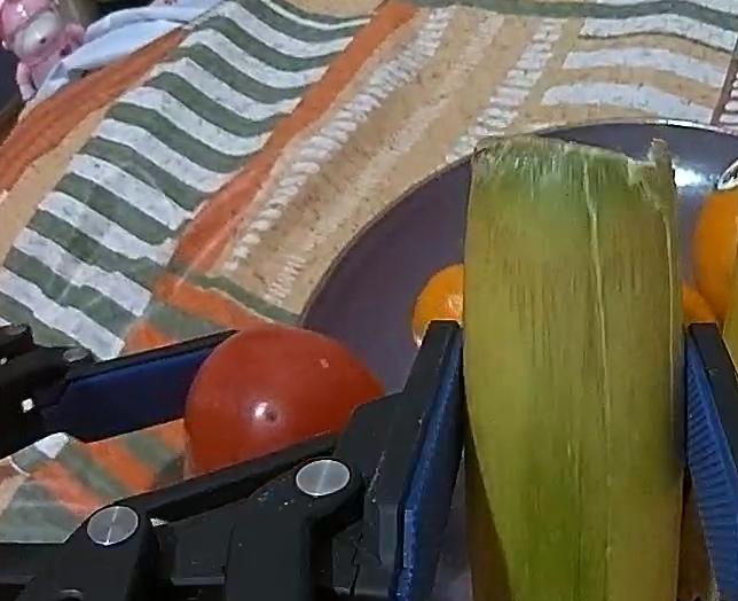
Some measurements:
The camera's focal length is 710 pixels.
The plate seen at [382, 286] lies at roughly 23.5 cm from the camera.
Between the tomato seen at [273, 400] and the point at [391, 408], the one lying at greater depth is the tomato seen at [273, 400].
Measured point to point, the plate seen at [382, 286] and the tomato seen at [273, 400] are 9.1 cm apart.
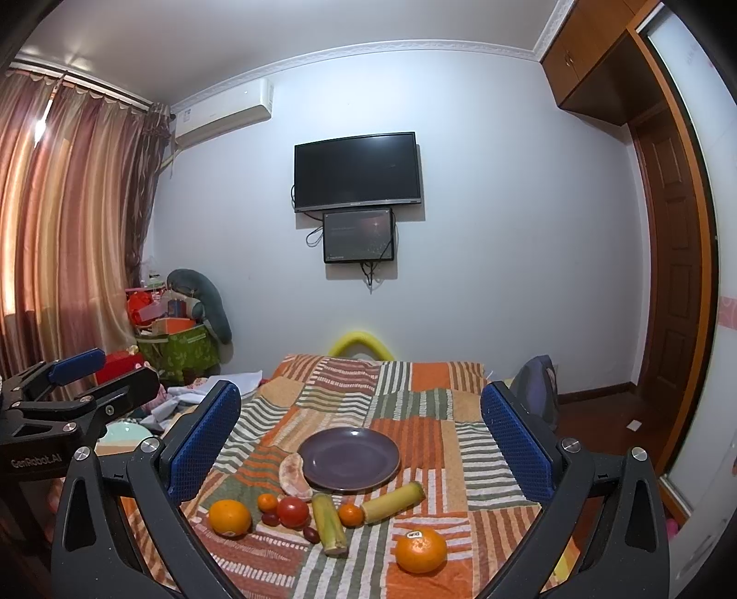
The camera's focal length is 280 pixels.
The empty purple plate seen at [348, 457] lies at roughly 49.6 cm from the camera.
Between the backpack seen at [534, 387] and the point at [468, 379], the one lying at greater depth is the backpack seen at [534, 387].
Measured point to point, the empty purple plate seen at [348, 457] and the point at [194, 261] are 187.4 cm apart.
